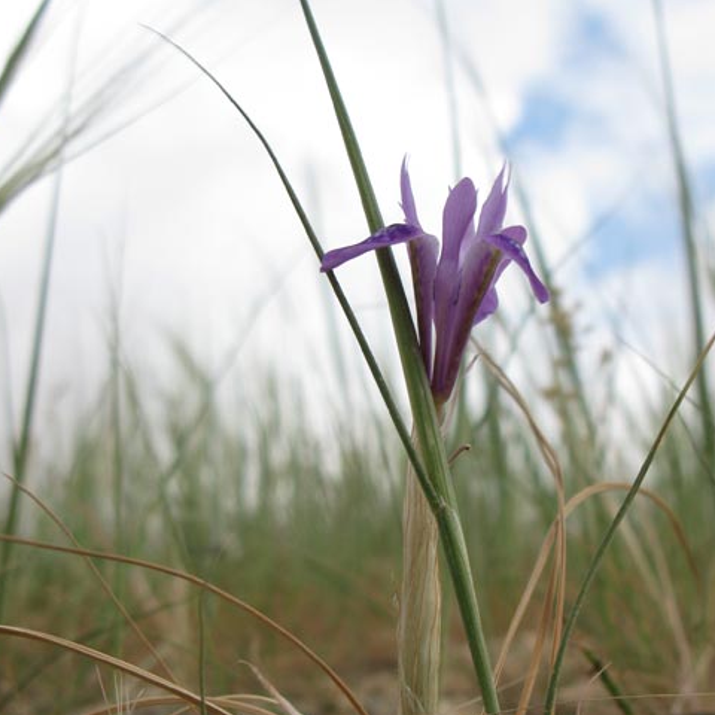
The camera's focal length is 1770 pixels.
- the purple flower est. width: 3.8 centimetres
